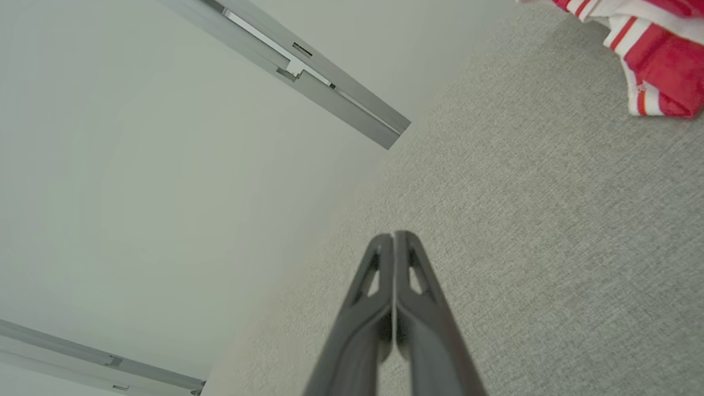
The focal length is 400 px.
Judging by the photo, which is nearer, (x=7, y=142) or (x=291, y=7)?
(x=291, y=7)

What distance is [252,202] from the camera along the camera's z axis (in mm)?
860

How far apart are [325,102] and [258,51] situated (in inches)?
5.59

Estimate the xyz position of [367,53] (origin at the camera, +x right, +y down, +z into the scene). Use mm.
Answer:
(27, -249, 693)

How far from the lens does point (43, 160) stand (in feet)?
2.608

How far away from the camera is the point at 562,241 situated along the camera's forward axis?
190 millimetres

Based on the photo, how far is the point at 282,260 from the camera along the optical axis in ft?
3.105

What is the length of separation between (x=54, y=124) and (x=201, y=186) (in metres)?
0.276

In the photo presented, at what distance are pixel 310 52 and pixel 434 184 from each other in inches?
18.37

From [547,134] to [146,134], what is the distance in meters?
0.740

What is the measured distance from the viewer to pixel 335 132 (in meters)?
0.775

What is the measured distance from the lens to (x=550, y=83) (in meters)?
0.256

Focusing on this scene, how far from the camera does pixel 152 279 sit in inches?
38.68

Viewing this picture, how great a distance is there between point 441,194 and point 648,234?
0.502 ft

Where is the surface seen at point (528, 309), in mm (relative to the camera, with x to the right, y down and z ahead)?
(87, 55, 188)

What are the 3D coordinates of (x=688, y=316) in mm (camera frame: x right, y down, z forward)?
(123, 43, 133)

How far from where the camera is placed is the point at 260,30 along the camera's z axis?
0.673 metres

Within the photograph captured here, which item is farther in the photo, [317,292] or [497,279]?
[317,292]

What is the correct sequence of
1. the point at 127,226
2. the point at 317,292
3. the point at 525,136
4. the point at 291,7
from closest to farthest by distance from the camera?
the point at 525,136, the point at 317,292, the point at 291,7, the point at 127,226

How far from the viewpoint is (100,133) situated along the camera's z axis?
0.768m

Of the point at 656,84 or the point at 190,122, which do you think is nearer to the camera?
the point at 656,84

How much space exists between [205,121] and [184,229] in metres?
0.271

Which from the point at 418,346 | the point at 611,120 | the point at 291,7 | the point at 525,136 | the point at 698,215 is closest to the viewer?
the point at 418,346
